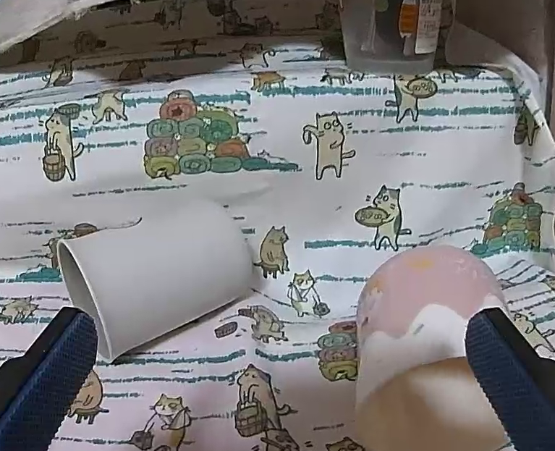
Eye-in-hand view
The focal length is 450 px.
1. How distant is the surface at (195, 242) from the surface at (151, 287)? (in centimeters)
Around 4.2 centimeters, point to point.
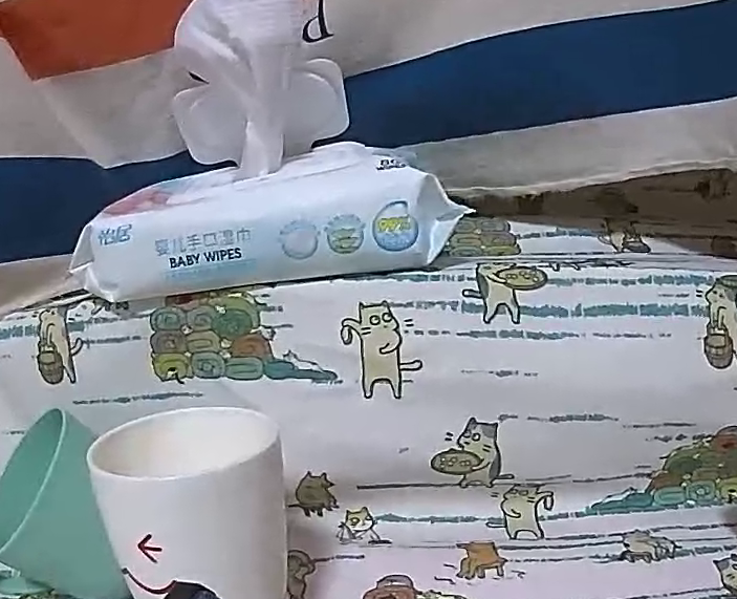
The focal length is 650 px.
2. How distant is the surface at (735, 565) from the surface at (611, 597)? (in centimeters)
Around 7.5 centimeters, point to point.
